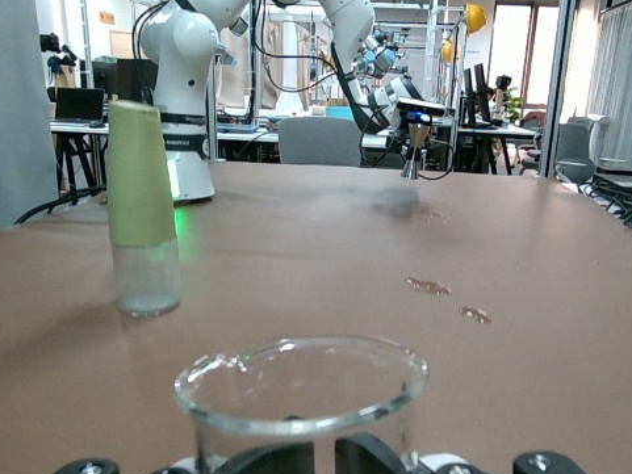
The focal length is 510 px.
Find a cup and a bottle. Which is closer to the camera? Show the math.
Cup: at (309, 461), depth: about 9.7 cm
Bottle: at (142, 229), depth: about 55.4 cm
Depths: 9.7 < 55.4
Closer: cup
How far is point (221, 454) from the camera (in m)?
0.097
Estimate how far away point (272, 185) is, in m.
1.395
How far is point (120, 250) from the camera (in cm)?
56.0
